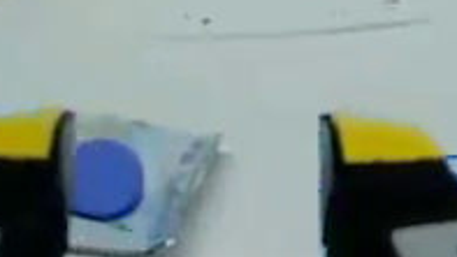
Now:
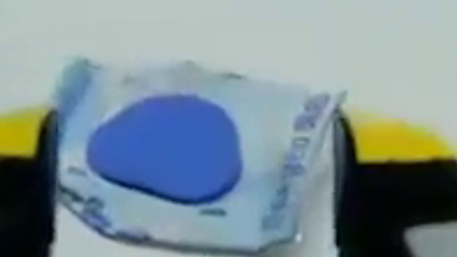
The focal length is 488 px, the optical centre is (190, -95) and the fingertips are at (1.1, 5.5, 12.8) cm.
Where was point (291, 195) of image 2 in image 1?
[170, 212]
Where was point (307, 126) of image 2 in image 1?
[188, 161]
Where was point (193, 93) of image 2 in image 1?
[111, 138]
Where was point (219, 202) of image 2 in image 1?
[124, 218]
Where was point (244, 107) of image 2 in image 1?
[147, 147]
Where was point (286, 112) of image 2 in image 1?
[175, 150]
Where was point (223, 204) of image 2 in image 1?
[127, 220]
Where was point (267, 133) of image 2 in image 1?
[162, 166]
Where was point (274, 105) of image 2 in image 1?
[168, 145]
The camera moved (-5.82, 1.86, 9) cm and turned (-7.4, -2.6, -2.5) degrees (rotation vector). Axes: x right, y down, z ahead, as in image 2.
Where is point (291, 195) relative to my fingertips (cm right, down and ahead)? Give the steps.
Same point in image 1: (170, 212)
Lens distortion: too large to triangulate
Estimated depth: about 20.8 cm
Right of the camera: about 5.0 cm
Down from the camera: about 14.5 cm
From the fingertips = (right, down, depth) - fingertips = (5.0, 14.5, 20.8) - (1.1, 5.5, 12.8) = (3.9, 9.0, 8.0) cm
Would the fingertips close on that exact spot? no
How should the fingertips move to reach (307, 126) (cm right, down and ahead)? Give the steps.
Same point in image 1: (188, 161)
Lens distortion: too large to triangulate
Estimated depth: about 24.7 cm
Right of the camera: about 6.5 cm
Down from the camera: about 12.4 cm
From the fingertips = (right, down, depth) - fingertips = (6.5, 12.4, 24.7) - (1.1, 5.5, 12.8) = (5.4, 6.9, 11.9) cm
Would the fingertips close on that exact spot? no
